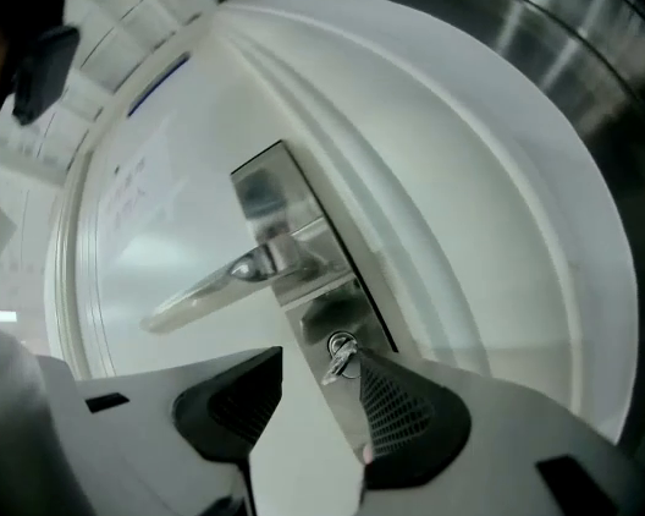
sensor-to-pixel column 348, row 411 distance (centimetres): 12.4
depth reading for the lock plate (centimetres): 15.3
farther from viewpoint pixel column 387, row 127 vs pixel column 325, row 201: pixel column 325, row 201
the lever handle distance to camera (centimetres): 9.0
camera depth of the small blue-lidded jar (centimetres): not in view
